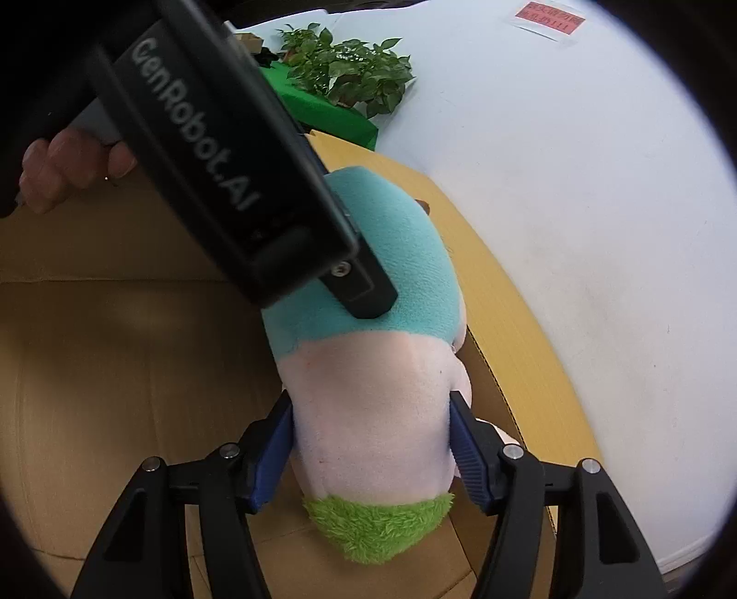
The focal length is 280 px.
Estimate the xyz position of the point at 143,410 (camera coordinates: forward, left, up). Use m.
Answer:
(0.107, 0.118, -0.048)

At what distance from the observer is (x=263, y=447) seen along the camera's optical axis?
0.078m

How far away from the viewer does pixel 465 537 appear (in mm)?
151

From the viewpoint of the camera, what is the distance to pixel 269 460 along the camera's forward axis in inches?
3.04

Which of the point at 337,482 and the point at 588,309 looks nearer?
the point at 337,482

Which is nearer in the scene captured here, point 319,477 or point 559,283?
point 319,477

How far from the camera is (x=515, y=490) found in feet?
0.191

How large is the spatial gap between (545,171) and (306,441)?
30.11 inches

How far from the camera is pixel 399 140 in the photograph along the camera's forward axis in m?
0.918

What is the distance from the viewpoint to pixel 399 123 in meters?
0.911

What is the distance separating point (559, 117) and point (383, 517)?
34.07 inches

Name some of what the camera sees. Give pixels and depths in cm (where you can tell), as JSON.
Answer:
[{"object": "leafy plant", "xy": [354, 70]}, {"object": "green fuzzy tuft", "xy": [377, 530], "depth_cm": 8.4}]

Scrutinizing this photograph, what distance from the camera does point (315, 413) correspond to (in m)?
0.098

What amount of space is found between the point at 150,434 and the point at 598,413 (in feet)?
2.470

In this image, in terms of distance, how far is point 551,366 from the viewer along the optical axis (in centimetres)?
43.7

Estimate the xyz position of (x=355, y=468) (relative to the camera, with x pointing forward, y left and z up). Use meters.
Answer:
(0.090, 0.005, -0.053)

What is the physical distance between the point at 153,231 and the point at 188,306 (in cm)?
5.7
